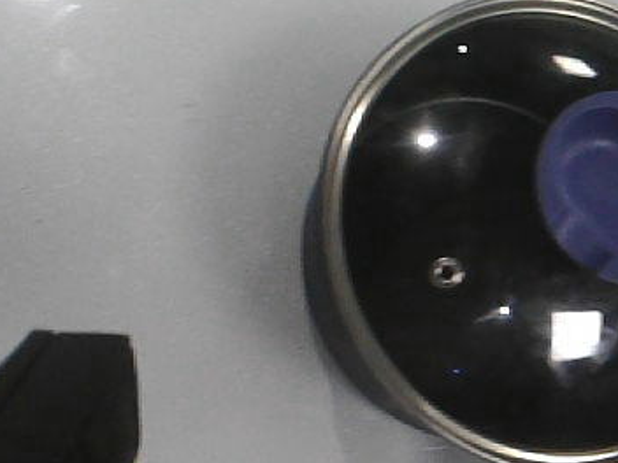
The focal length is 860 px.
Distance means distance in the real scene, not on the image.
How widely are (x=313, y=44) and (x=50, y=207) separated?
0.445 ft

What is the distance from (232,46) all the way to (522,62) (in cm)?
14.1

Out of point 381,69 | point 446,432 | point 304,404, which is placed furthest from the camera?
point 304,404

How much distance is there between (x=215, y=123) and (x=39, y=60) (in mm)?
76

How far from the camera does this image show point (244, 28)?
39.6 cm

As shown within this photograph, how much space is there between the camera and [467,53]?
1.021 feet

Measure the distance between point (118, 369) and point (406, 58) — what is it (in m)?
0.225

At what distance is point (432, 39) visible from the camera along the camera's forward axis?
30.9 centimetres

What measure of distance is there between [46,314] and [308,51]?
0.160 metres

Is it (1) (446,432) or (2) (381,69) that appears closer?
(1) (446,432)

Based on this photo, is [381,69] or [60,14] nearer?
[381,69]

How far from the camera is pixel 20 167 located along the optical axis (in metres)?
0.368

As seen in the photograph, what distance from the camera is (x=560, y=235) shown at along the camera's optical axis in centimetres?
25.2

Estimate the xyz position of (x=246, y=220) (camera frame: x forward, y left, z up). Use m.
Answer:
(0.378, 0.027, 0.005)

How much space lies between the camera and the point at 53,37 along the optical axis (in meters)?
0.382

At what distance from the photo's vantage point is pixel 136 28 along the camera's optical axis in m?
0.388

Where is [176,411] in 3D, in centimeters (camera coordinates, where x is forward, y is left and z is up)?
(35.7, 5.3, -7.2)

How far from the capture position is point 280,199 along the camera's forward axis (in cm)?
38.2

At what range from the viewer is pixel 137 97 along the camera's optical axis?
1.253 feet

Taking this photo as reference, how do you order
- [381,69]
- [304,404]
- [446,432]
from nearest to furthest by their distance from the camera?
[446,432], [381,69], [304,404]

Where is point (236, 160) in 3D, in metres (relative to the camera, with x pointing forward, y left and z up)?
(0.382, 0.032, 0.031)
